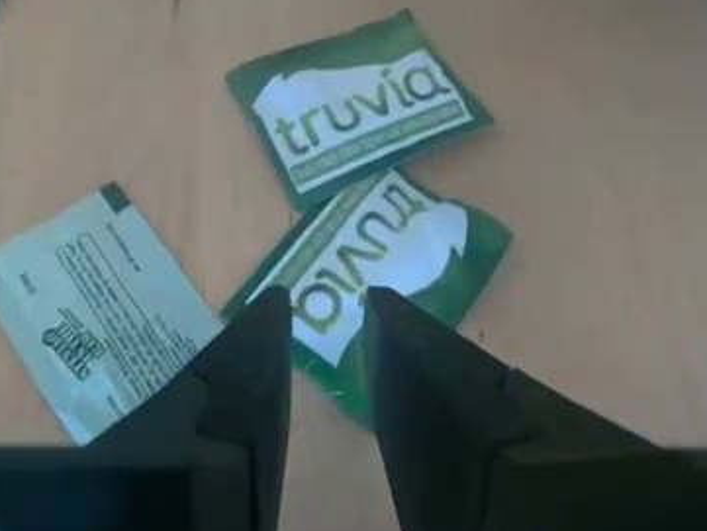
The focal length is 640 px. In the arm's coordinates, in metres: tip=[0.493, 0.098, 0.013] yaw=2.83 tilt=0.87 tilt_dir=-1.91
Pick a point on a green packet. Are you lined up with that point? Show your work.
Green packet: pixel (355, 100)
Where the gripper would land if lowered straight down: (326, 356)
Gap right in the image ≈ 0.009 m
Gap up in the image ≈ 0.060 m
Image right, in the arm's axes = (cos(yaw), sin(yaw)) = (cos(2.83), sin(2.83)) = (-0.952, 0.307)
Image up, in the arm's axes = (-sin(yaw), cos(yaw)) = (-0.307, -0.952)
Move = gap right * image right + gap up * image up = 0.009 * (-0.952, 0.307) + 0.060 * (-0.307, -0.952) = (-0.027, -0.054) m
Target = tip + move = (0.493, 0.098) + (-0.027, -0.054) = (0.466, 0.044) m
Length of the move = sqrt((-0.027)^2 + (-0.054)^2) = 0.060 m
Lined up (within 0.02 m)? 0.060 >= 0.02, so no
